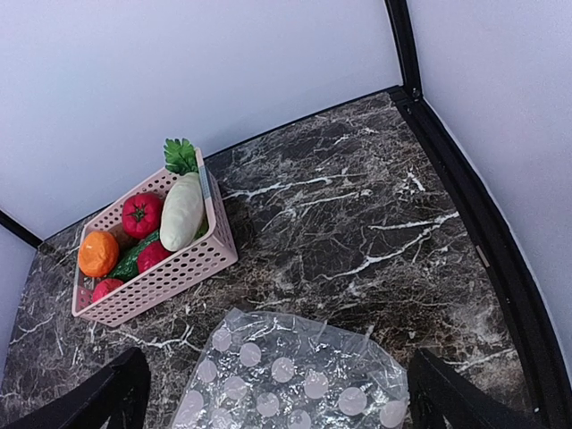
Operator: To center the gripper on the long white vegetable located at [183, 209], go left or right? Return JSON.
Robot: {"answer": "left"}
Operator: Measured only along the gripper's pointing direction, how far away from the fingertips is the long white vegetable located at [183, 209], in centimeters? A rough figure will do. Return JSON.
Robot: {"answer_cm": 28}
